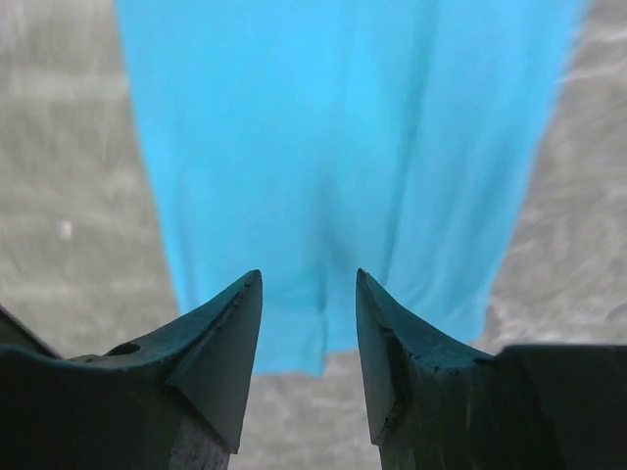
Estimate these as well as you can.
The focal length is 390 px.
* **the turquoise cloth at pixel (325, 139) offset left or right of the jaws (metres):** right 0.007
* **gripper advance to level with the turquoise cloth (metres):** 0.100
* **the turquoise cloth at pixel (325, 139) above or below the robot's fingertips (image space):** above
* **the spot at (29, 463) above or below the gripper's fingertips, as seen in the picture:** below
